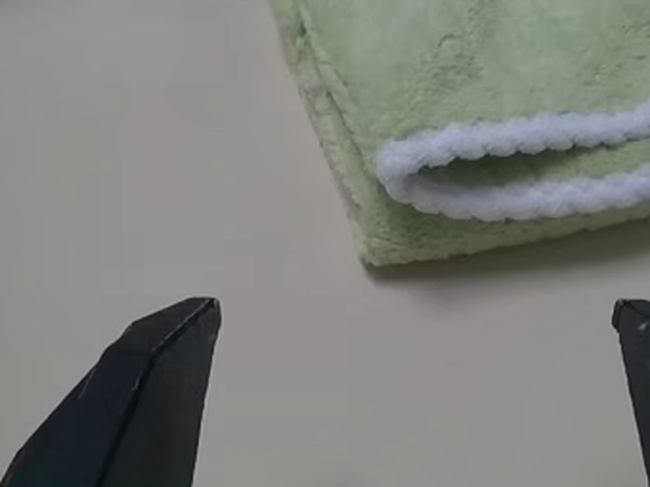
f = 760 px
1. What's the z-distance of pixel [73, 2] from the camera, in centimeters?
Looks like 28.3 cm.
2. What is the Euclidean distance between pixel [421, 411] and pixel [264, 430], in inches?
Estimated: 1.4 in.
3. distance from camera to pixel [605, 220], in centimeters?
20.9 cm from the camera.
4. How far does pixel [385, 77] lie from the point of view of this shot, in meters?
0.222 m or so.
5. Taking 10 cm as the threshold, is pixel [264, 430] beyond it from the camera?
yes
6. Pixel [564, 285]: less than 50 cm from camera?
yes
